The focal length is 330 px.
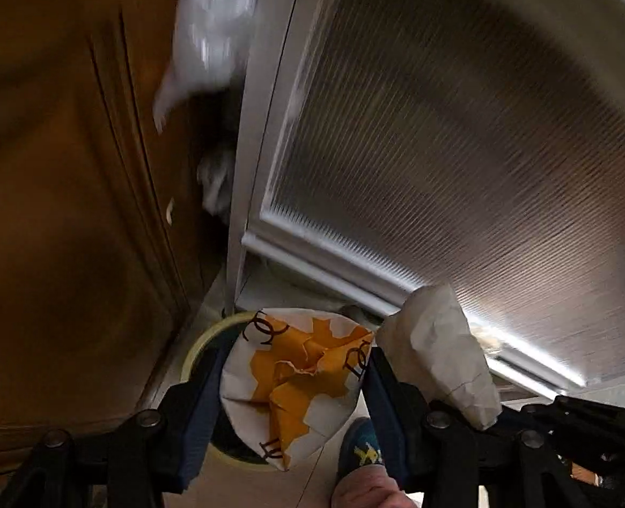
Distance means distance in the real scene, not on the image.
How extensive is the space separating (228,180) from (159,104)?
0.174m

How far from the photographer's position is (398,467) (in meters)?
0.062

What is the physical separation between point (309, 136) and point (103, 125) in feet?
0.465

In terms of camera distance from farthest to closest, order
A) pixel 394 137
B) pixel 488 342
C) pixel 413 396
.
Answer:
pixel 488 342, pixel 394 137, pixel 413 396

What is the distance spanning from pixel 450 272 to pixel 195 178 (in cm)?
26.3

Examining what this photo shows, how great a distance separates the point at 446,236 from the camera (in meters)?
0.263

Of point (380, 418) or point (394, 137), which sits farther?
point (394, 137)

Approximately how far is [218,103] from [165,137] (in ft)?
0.275

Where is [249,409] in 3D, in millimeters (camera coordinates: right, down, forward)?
(-19, 48, 93)

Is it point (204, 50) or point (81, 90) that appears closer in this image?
point (81, 90)

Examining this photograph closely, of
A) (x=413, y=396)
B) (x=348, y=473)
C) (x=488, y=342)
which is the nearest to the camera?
(x=413, y=396)

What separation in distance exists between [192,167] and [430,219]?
217 millimetres

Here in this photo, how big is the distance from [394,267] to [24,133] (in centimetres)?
31.4

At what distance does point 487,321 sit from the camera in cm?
29.6

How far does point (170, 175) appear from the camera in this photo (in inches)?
9.87

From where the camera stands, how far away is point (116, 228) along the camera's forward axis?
20.5cm

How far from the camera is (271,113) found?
0.642 ft

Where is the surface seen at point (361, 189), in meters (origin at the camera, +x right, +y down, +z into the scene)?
(0.040, -0.051, 0.259)

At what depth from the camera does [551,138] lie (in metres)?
0.151

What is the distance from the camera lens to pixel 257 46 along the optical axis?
15.0 centimetres

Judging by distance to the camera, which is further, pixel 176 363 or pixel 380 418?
pixel 176 363

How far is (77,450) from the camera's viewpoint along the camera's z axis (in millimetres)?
54

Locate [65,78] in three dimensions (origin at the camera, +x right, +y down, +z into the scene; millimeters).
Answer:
(-96, -73, 90)
